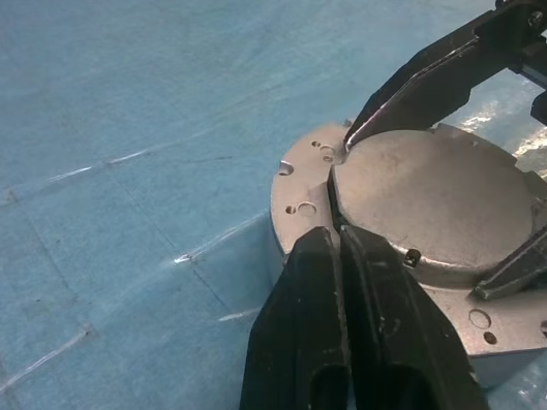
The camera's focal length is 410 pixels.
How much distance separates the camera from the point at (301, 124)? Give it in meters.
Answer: 0.19 meters.
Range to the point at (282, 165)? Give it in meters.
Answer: 0.13 meters.
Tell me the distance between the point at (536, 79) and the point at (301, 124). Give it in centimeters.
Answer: 10 centimeters.
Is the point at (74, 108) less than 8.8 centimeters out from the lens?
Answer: No.
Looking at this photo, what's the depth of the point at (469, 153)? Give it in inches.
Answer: 5 inches.
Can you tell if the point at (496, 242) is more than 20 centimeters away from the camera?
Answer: No.
